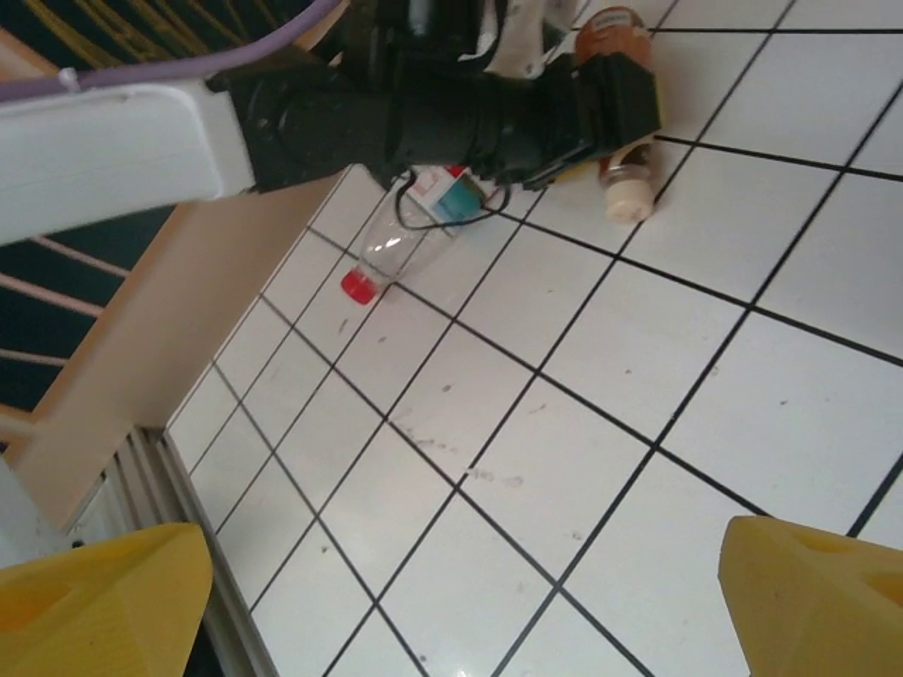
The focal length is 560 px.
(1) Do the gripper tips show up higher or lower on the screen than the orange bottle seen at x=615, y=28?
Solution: lower
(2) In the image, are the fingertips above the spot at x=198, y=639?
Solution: yes
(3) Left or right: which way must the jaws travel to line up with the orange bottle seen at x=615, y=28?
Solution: right
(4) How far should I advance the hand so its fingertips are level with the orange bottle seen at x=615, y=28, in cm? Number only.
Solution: 39.9
